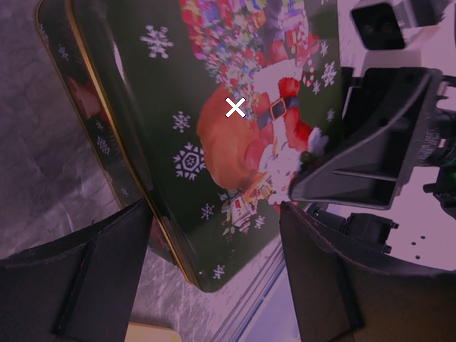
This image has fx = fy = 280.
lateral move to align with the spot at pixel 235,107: 0.4 in right
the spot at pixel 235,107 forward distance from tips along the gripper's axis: 1.4 in
